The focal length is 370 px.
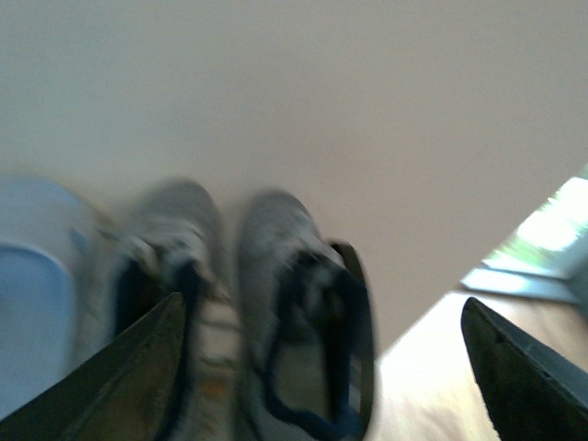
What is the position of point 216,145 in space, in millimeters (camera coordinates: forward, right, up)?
(304, -65, 66)

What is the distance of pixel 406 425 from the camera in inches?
33.07

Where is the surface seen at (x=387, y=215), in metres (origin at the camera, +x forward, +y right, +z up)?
(0.378, 0.096, 0.010)

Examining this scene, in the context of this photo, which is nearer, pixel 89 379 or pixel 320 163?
pixel 89 379

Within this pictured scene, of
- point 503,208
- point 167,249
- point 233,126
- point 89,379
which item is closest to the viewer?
point 89,379

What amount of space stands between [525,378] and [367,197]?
0.289 meters

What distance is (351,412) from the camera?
180 mm

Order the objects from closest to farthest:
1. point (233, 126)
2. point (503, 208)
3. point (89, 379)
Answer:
point (89, 379), point (233, 126), point (503, 208)

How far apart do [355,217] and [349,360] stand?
196mm

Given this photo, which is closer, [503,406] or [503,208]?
[503,406]

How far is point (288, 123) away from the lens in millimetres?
293

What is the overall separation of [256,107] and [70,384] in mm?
247

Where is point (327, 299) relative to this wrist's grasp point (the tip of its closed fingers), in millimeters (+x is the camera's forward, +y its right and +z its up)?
(130, 13, -24)

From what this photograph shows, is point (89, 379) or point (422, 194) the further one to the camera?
point (422, 194)

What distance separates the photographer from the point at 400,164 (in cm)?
33.1

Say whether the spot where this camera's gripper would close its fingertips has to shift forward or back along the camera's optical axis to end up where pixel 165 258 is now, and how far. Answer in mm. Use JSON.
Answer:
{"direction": "forward", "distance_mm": 114}

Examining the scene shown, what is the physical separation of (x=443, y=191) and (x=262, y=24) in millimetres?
230

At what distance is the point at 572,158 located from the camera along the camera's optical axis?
343mm

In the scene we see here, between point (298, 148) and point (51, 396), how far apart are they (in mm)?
269

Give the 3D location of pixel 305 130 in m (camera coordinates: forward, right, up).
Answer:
(0.298, 0.009, 0.077)

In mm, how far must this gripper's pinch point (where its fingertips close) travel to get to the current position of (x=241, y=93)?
215

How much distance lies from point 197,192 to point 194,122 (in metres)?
0.061

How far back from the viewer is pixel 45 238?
0.249 meters

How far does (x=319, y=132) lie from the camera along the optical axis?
0.301 metres

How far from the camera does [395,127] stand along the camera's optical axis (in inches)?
11.88

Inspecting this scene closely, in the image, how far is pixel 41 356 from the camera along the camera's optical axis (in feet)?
0.779

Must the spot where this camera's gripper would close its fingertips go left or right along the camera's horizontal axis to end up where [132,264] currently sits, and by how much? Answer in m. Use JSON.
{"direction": "left", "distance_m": 0.097}
